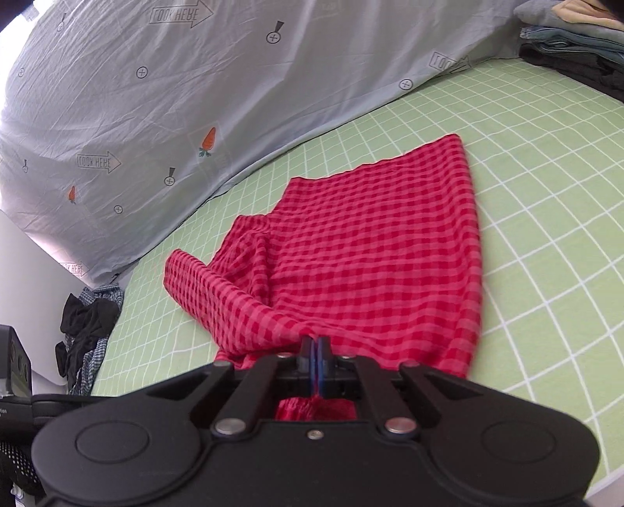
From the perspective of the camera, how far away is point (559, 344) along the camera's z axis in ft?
0.477

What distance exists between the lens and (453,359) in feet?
0.564

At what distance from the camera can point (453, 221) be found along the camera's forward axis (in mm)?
257

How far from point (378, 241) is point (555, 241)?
0.593 ft

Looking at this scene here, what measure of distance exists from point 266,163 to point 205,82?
9.57 inches

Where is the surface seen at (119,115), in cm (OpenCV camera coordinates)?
(-46.2, -36.0, 48.8)

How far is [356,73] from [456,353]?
0.578 meters

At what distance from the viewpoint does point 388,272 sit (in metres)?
0.261

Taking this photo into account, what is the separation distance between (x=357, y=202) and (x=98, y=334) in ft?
2.241

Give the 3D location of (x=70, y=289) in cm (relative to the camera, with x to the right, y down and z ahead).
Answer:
(-87.7, 7.2, 74.4)

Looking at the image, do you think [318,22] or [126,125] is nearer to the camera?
[318,22]

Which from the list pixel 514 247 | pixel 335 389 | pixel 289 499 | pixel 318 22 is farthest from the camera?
pixel 318 22

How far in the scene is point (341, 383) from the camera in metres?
0.090

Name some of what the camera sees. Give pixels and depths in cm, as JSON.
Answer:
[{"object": "grey-blue quilt", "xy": [195, 98], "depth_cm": 50.9}, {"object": "trousers", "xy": [371, 254], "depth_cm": 29.3}]

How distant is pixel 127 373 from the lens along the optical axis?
1.370ft

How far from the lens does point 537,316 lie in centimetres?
16.7

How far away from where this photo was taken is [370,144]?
446mm

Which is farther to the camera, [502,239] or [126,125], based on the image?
[126,125]
